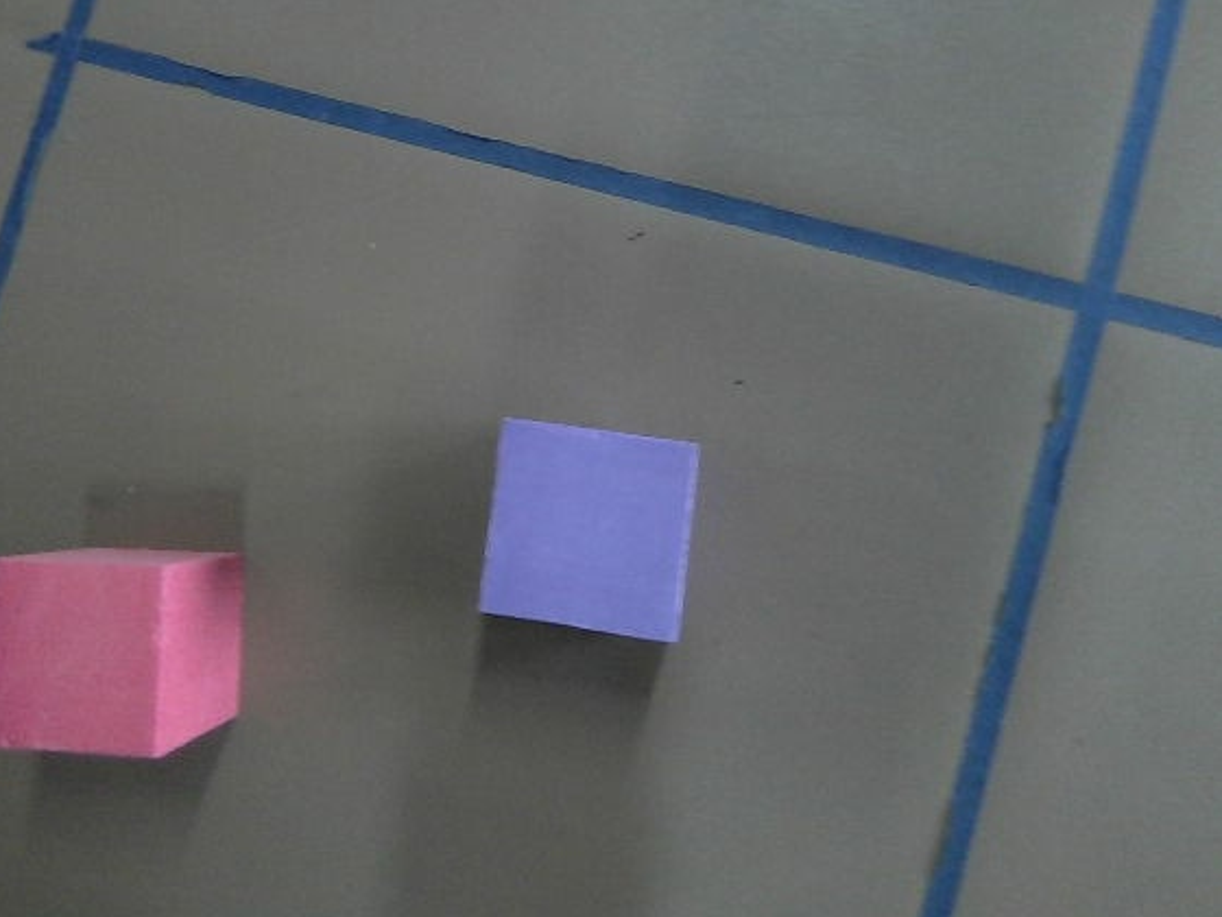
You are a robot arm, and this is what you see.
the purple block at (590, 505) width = 2.3 inches
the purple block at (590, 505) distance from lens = 11.9 inches
